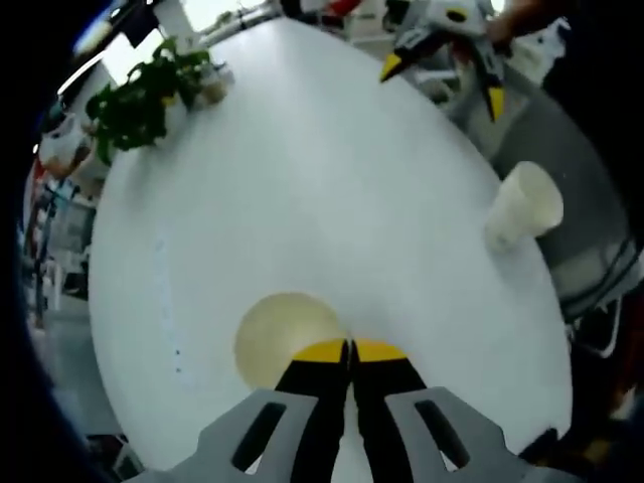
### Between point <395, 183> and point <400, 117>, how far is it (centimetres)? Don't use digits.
Fifteen centimetres

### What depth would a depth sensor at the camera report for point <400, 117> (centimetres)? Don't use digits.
Thirty-two centimetres

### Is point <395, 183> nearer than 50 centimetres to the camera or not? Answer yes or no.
Yes

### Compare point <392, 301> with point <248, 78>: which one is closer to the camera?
Point <392, 301>

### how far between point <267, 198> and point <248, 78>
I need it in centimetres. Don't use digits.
Forty-eight centimetres

